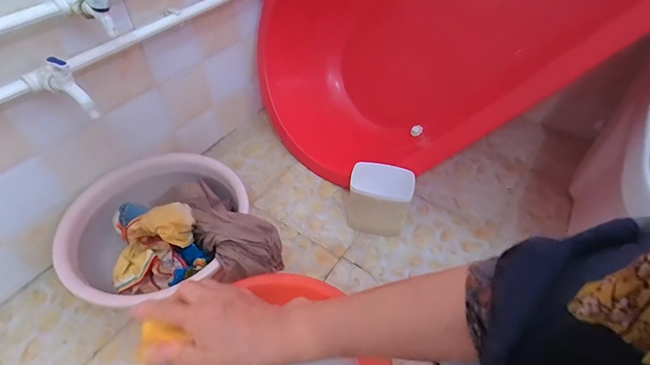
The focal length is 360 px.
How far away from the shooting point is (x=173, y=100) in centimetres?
93.9

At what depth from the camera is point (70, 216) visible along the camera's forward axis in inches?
29.09

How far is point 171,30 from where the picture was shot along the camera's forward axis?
0.830 m

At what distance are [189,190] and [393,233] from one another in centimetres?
51.6

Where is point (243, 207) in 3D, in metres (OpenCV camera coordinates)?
(-0.182, 0.055, 0.809)

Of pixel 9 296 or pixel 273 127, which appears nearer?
pixel 9 296

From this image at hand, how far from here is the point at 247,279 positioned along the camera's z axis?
0.708 meters

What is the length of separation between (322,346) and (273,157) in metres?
0.835

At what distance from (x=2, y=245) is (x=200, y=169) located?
1.417 feet

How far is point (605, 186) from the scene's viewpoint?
907mm

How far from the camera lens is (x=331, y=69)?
111.8 centimetres

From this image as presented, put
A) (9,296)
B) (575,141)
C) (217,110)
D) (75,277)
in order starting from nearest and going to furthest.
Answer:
(75,277) → (9,296) → (217,110) → (575,141)

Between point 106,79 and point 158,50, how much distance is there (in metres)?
0.131

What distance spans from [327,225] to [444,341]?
65.9 cm

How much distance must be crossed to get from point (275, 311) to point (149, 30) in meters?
0.718

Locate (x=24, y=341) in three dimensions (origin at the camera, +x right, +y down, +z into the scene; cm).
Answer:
(-63.0, 33.3, 75.5)

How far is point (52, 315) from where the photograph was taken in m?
0.790

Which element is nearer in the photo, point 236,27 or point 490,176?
point 236,27

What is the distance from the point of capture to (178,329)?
1.095ft

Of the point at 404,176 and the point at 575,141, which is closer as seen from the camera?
the point at 404,176

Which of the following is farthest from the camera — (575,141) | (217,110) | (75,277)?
(575,141)

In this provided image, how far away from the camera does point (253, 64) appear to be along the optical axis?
1.051 metres

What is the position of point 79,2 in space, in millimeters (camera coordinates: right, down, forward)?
(-410, -301, 602)
